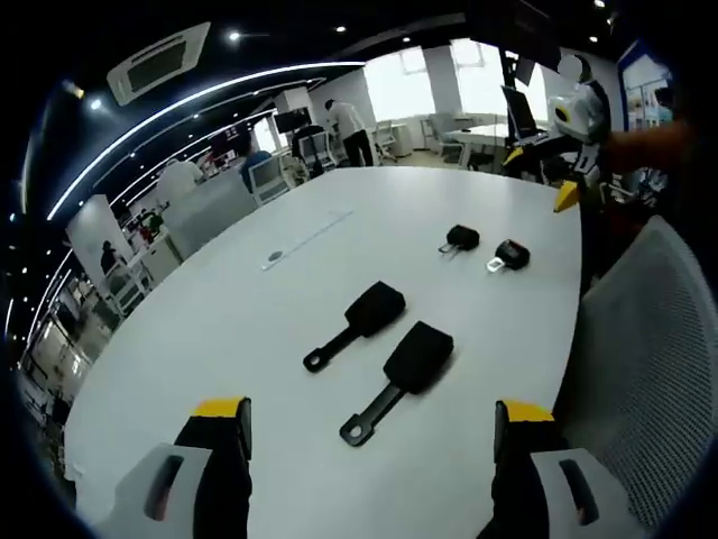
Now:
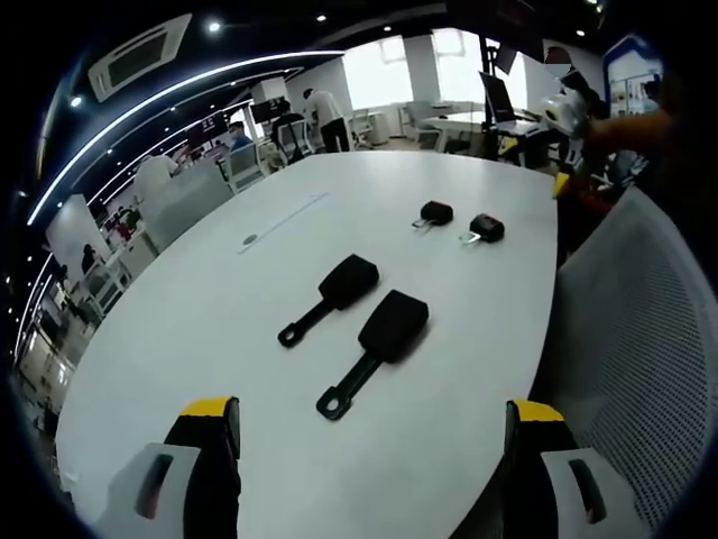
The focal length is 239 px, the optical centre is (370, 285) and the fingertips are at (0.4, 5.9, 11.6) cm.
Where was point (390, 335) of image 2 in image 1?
[415, 367]
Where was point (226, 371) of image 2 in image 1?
[247, 387]
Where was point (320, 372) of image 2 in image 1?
[344, 399]
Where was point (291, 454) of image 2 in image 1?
[312, 476]
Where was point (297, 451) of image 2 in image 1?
[319, 474]
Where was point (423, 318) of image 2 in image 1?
[448, 350]
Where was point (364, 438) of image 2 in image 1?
[385, 465]
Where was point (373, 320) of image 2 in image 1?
[398, 351]
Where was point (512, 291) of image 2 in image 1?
[536, 321]
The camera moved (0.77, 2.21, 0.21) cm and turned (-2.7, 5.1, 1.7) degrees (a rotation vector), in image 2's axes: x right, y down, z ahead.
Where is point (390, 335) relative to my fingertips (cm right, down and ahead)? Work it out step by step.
Match in image 1: (415, 367)
Lens distortion: too large to triangulate
Depth by eye ≈ 24.0 cm
Right of the camera = (x - centre x) * depth / focal length = (390 - 370) * 24.0 / 239 = 2.0 cm
Down from the camera = (y - centre y) * depth / focal length = (335 - 285) * 24.0 / 239 = 5.0 cm
Offset = (right, down, depth) - fingertips = (2.0, 5.0, 24.0) - (0.4, 5.9, 11.6) = (1.6, -0.9, 12.4) cm
Is that point where the fingertips would close? no
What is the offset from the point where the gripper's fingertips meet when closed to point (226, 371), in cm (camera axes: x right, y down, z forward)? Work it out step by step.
Match in image 1: (247, 387)
Lens distortion: too large to triangulate
Depth by eye ≈ 26.9 cm
Right of the camera ≈ -19.8 cm
Down from the camera ≈ 11.7 cm
Offset = (right, down, depth) - fingertips = (-19.8, 11.7, 26.9) - (0.4, 5.9, 11.6) = (-20.2, 5.8, 15.3) cm
Is that point where the fingertips would close? no
